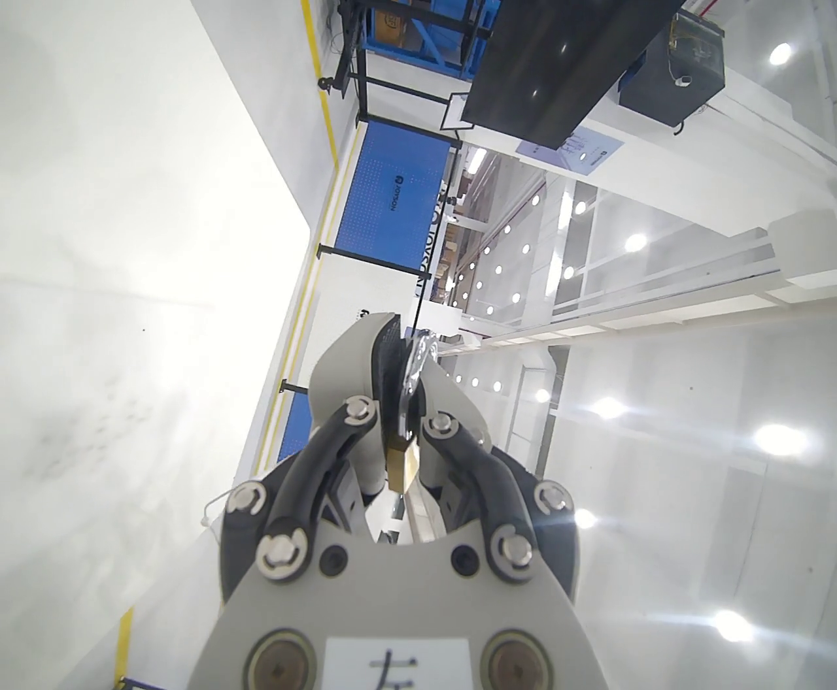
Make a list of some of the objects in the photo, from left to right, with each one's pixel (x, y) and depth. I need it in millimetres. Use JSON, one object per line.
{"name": "blue partition panel", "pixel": [297, 427], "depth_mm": 3318}
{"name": "blue partition panel", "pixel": [393, 195], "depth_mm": 3294}
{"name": "black monitor", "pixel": [545, 65], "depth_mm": 1767}
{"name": "black box", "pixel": [682, 68], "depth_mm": 2036}

